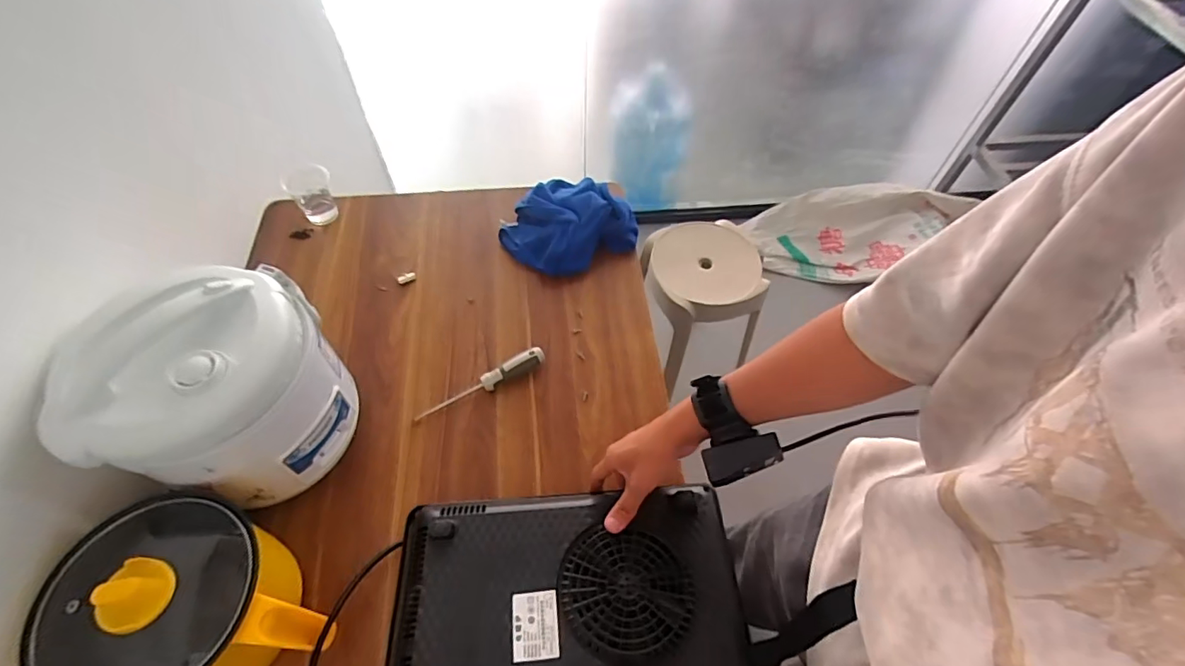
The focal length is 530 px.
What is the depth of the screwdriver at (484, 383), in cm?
69.0
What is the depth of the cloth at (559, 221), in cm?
83.6
